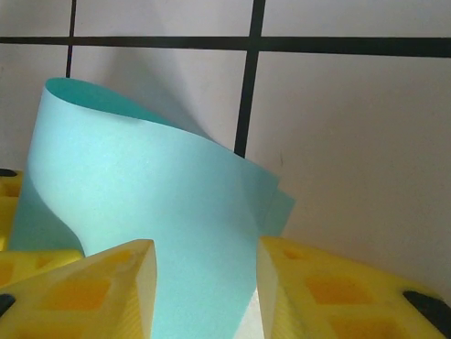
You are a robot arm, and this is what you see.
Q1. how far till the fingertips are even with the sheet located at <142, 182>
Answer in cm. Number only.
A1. 2.5

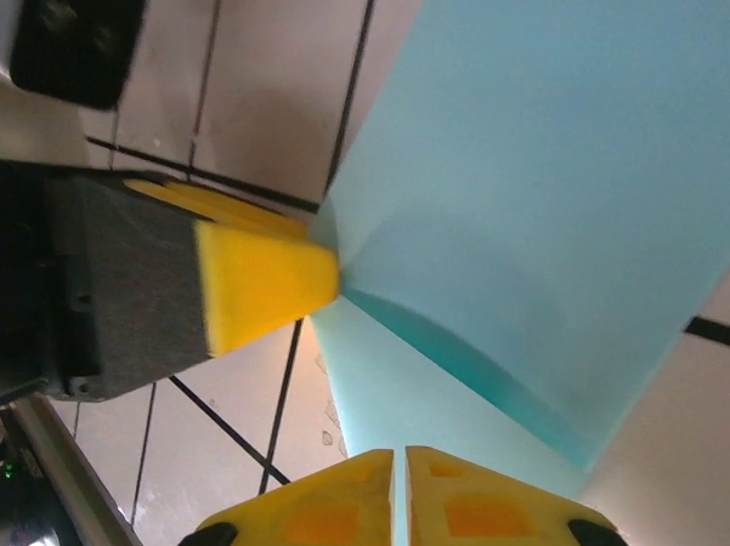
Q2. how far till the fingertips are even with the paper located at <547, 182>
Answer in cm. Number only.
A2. 4.8

